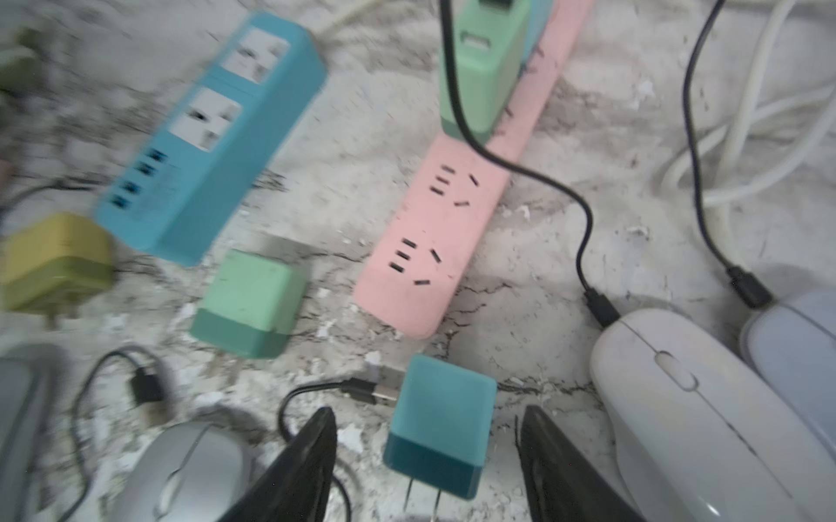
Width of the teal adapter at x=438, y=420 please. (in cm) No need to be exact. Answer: 4 cm
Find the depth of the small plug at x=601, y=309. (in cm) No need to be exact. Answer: 15 cm
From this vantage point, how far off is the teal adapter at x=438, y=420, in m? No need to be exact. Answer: 0.12 m
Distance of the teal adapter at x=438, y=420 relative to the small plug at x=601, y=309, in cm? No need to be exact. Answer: 10 cm
